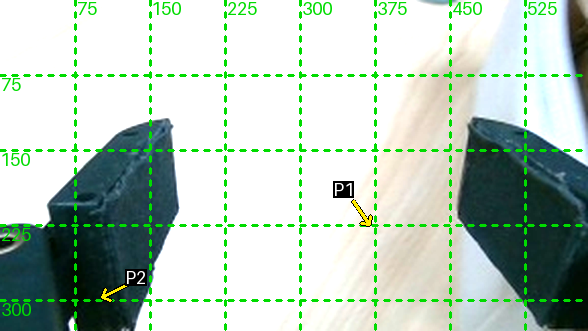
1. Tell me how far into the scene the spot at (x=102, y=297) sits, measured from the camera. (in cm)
About 7.7 cm.
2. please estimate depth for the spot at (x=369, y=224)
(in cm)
About 22.8 cm.
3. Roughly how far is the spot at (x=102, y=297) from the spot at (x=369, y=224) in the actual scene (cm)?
About 16.8 cm.
